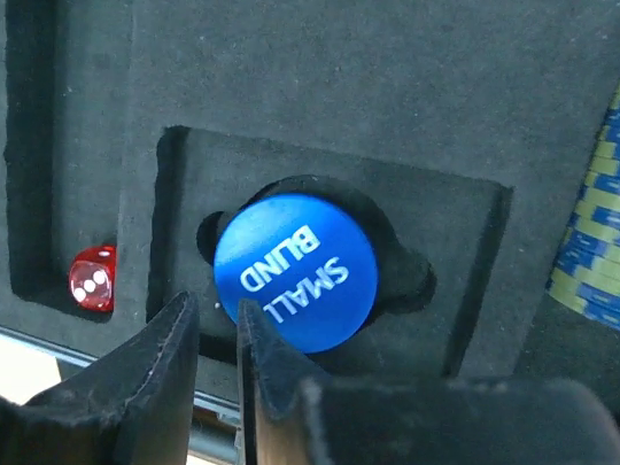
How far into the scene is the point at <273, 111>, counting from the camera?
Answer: It's 5.0 inches away.
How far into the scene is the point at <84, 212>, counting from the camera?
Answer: It's 6.6 inches away.
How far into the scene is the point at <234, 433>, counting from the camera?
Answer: It's 7.5 inches away.
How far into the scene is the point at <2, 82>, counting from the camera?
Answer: It's 5.4 inches away.
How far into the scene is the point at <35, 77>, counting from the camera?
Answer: It's 5.8 inches away.
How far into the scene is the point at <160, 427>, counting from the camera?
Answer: It's 3.2 inches away.
